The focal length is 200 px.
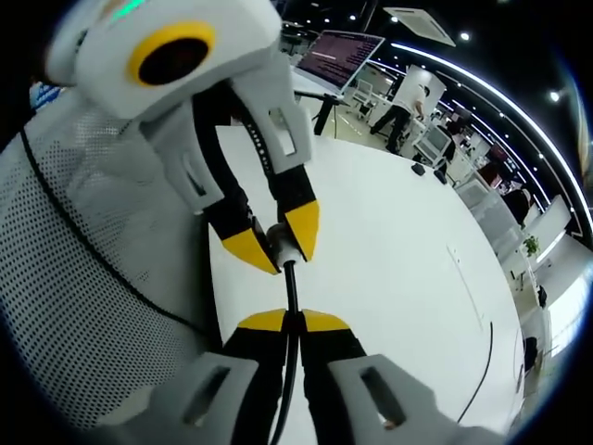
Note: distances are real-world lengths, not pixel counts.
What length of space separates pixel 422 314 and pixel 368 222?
0.211 metres

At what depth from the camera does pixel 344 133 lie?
2838 mm

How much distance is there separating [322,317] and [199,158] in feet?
0.355

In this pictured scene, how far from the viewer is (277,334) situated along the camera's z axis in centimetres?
7.7

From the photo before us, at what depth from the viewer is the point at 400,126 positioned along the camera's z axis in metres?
2.815

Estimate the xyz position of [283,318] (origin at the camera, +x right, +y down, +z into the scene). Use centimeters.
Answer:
(-0.8, 5.0, 9.6)

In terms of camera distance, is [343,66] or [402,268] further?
[343,66]

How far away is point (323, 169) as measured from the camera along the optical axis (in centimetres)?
44.6

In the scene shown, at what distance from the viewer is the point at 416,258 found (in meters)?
0.357

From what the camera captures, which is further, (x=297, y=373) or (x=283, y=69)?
(x=297, y=373)

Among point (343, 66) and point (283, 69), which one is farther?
point (343, 66)

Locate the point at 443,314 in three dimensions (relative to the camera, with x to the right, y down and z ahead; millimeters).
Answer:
(295, 181, 283)

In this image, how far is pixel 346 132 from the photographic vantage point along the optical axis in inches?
115.85

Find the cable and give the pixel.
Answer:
(292, 288)

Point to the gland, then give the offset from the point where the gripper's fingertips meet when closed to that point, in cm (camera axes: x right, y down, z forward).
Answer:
(280, 243), offset (-1.5, -5.0, 0.5)

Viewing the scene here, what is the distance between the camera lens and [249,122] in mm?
91

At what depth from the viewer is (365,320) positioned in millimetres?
241

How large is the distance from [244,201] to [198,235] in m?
0.174

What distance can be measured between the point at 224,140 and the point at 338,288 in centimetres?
39.3
